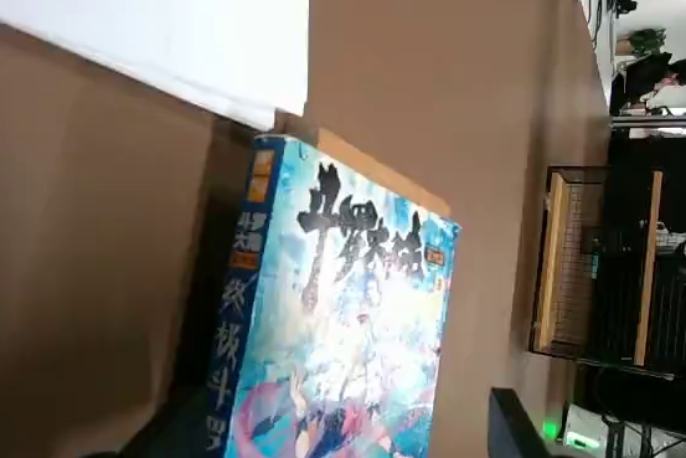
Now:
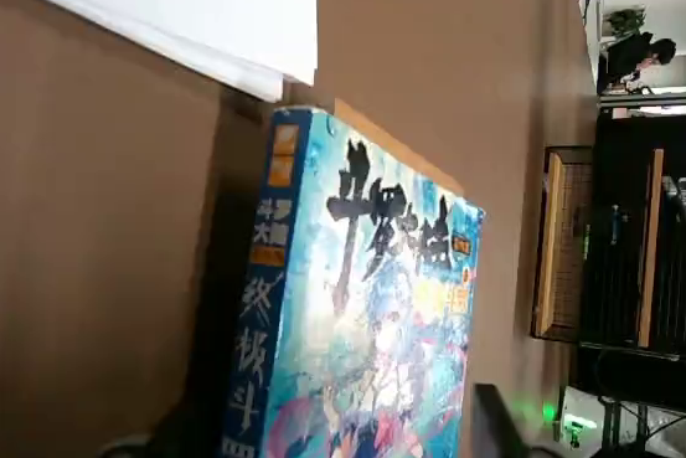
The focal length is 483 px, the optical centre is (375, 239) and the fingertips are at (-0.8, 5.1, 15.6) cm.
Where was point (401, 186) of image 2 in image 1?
[372, 203]
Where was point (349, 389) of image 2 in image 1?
[316, 379]
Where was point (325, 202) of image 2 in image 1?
[296, 216]
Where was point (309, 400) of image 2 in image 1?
[277, 385]
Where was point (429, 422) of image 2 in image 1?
[398, 417]
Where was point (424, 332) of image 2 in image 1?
[394, 334]
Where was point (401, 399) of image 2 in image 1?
[369, 393]
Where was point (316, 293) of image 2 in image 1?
[286, 293]
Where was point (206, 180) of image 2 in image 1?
[197, 197]
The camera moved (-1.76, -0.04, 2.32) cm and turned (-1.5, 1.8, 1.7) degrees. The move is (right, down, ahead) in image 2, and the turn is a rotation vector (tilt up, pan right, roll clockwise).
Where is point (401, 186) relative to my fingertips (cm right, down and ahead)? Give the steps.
Same point in image 1: (372, 203)
Lens distortion: small
With the camera's turn undone = (372, 203) rotated by (1.5, -1.8, -1.7) degrees = (356, 191)
Disparity in x = 356 − 401 = -45 px
Pixels from centre = 356 − 375 = -19 px
Depth = (focal length × move right − pixels from centre × move ahead) / disparity = (483 × (-1.76) − (-19) × 2.32) / (-45) = (-850.08 − (-44.08)) / (-45) = -806 / (-45) = 17.9 cm
Right of the camera = (x − centre x) × depth / focal length = (401 − 375) × 17.9 / 483 = 1.0 cm
Down from the camera = (y − centre y) × depth / focal length = (186 − 239) × 17.9 / 483 = -2.0 cm
From the fingertips = (right, down, depth) − fingertips = (1.0, -2.0, 17.9) − (-0.8, 5.1, 15.6) = (1.8, -7.1, 2.3) cm
Is that point where the fingertips would close? no
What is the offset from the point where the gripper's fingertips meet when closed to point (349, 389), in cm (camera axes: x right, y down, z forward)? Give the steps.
Same point in image 1: (316, 379)
Lens distortion: small
With the camera's turn undone = (316, 379) rotated by (1.5, -1.8, -1.7) degrees = (305, 368)
Disparity in x = 305 − 349 = -44 px
Pixels from centre = 305 − 375 = -70 px
Depth = (focal length × move right − pixels from centre × move ahead) / disparity = (483 × (-1.76) − (-70) × 2.32) / (-44) = (-850.08 − (-162.4)) / (-44) = -687.68 / (-44) = 15.6 cm
Right of the camera = (x − centre x) × depth / focal length = (349 − 375) × 15.6 / 483 = -0.8 cm
Down from the camera = (y − centre y) × depth / focal length = (389 − 239) × 15.6 / 483 = 4.8 cm
From the fingertips = (right, down, depth) − fingertips = (-0.8, 4.8, 15.6) − (-0.8, 5.1, 15.6) = (0.0, -0.3, 0.0) cm
Is that point where the fingertips would close? yes
